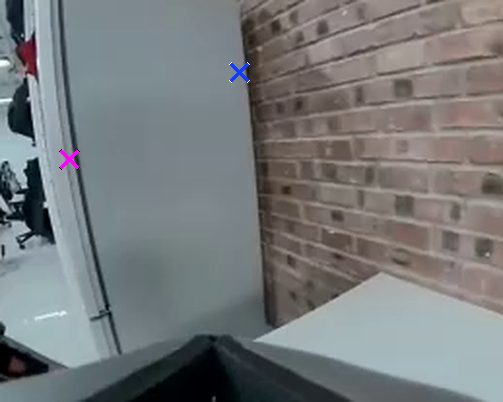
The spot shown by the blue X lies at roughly 80.1 cm from the camera.
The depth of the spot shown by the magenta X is 56.5 cm.
